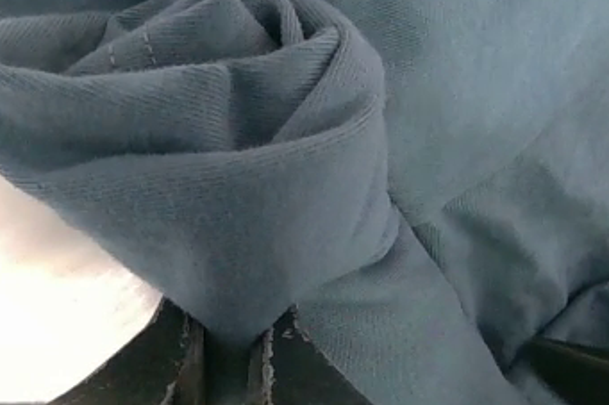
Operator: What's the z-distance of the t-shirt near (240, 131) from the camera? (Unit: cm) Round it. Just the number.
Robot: 12
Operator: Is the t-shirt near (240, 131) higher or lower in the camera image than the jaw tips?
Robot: higher
